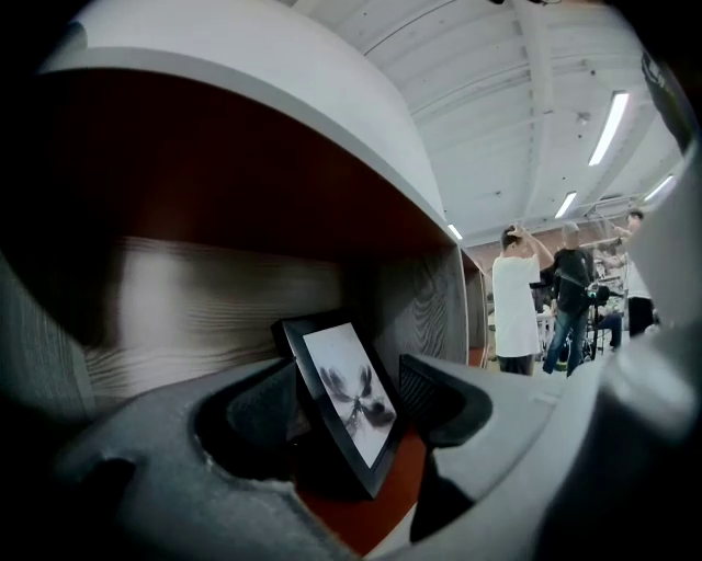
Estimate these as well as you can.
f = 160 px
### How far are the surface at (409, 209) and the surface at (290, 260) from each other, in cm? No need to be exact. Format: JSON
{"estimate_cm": 13}

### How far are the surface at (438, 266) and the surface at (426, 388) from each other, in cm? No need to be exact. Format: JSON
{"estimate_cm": 13}

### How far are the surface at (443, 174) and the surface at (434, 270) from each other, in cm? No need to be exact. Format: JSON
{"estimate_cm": 270}

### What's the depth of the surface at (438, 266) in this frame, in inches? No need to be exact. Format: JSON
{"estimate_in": 6}

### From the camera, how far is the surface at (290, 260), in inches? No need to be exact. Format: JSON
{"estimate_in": 7}

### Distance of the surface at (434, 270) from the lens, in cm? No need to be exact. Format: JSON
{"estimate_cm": 17}

